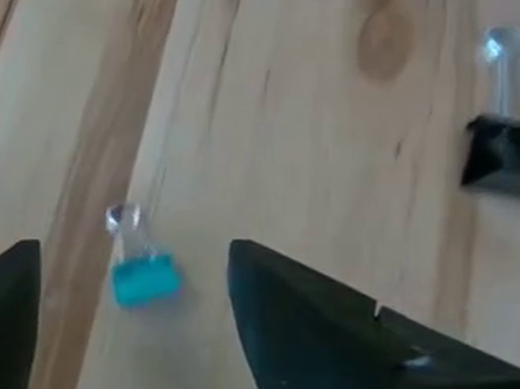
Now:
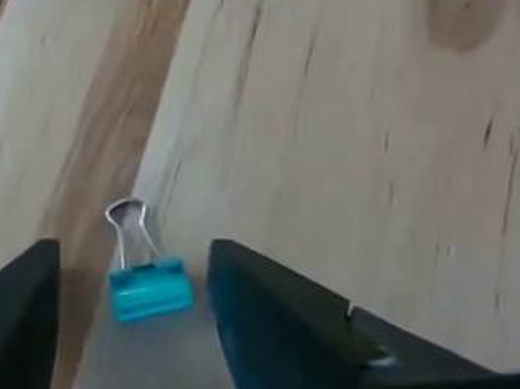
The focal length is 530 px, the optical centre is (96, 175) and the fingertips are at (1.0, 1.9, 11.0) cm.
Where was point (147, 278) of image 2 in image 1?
[142, 272]
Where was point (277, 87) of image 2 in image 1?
[242, 107]
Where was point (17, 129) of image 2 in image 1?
[25, 141]
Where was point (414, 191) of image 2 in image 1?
[344, 195]
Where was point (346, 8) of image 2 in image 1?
[296, 40]
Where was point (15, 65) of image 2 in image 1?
[20, 82]
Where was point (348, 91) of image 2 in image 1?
[296, 112]
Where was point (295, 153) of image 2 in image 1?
[256, 164]
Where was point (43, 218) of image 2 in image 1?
[52, 222]
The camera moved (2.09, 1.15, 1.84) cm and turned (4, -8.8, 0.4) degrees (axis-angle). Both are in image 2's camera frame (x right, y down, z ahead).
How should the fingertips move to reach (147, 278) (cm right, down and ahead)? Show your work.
In image 1: (142, 272)
Lens distortion: small
Without the rotation = (142, 272) rotated by (-4, 8.8, -0.4) degrees = (228, 313)
Disparity in x = 228 − 147 = 81 px
Pixels from centre = 228 − 96 = 132 px
Depth = (focal length × move right − pixels from centre × move ahead) / disparity = (530 × 2.09 − 132 × 1.84) / 81 = (1107.7 − 242.88) / 81 = 864.82 / 81 = 10.7 cm
Right of the camera = (x − centre x) × depth / focal length = (147 − 96) × 10.7 / 530 = 1.0 cm
Down from the camera = (y − centre y) × depth / focal length = (278 − 175) × 10.7 / 530 = 2.1 cm
From the fingertips = (right, down, depth) − fingertips = (1.0, 2.1, 10.7) − (1.0, 1.9, 11.0) = (0.0, 0.2, -0.3) cm
Between the fingers? yes
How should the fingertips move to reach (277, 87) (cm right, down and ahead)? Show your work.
In image 1: (242, 107)
Lens distortion: small
Without the rotation = (242, 107) rotated by (-4, 8.8, -0.4) degrees = (332, 140)
Disparity in x = 332 − 277 = 55 px
Pixels from centre = 332 − 96 = 236 px
Depth = (focal length × move right − pixels from centre × move ahead) / disparity = (530 × 2.09 − 236 × 1.84) / 55 = (1107.7 − 434.24) / 55 = 673.46 / 55 = 12.2 cm
Right of the camera = (x − centre x) × depth / focal length = (277 − 96) × 12.2 / 530 = 4.2 cm
Down from the camera = (y − centre y) × depth / focal length = (87 − 175) × 12.2 / 530 = -2.0 cm
From the fingertips = (right, down, depth) − fingertips = (4.2, -2.0, 12.2) − (1.0, 1.9, 11.0) = (3.2, -3.9, 1.2) cm
Between the fingers? no
